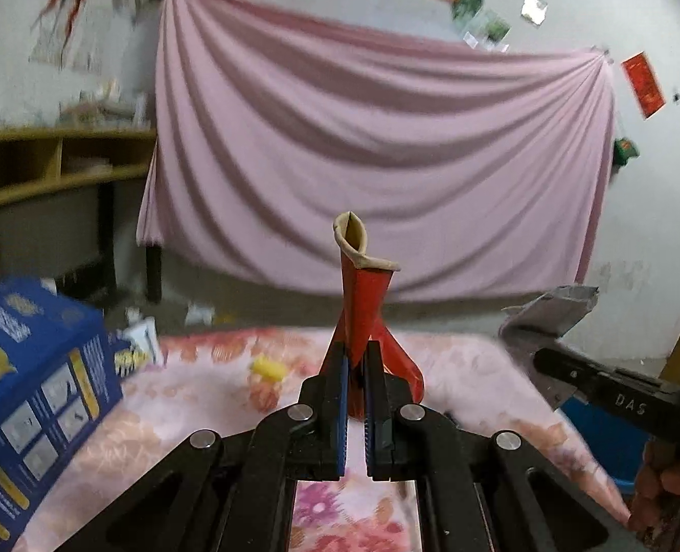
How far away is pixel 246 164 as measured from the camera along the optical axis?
0.938 metres

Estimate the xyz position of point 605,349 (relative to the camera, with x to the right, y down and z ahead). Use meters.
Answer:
(1.515, 0.434, 1.287)

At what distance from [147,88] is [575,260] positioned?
6.056 ft

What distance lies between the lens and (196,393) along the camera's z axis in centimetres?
21.2

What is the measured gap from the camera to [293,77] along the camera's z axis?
34.92 inches

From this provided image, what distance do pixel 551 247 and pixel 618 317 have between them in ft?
2.649

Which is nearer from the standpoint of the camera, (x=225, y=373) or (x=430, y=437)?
(x=430, y=437)

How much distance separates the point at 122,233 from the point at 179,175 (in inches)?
18.43

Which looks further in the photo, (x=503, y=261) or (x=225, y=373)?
(x=503, y=261)

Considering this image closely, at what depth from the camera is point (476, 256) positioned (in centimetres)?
105.3

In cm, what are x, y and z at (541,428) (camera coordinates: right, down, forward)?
(18.3, 14.2, 22.0)

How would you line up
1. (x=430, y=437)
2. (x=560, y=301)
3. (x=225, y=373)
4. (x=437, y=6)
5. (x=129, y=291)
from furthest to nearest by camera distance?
(x=129, y=291)
(x=437, y=6)
(x=225, y=373)
(x=560, y=301)
(x=430, y=437)

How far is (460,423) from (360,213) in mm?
855

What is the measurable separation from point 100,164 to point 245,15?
698 millimetres

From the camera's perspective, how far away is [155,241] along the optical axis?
3.379 feet

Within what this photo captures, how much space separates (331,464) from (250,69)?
3.682 feet

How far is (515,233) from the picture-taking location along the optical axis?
3.361 ft

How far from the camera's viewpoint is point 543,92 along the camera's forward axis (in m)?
0.860

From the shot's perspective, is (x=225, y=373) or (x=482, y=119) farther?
(x=482, y=119)

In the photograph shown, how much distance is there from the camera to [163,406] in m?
0.185

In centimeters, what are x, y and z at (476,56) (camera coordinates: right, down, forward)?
(47.9, -77.8, 83.6)

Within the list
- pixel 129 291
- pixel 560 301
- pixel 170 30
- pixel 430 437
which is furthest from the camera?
pixel 129 291

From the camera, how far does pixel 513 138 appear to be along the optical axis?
0.936 m
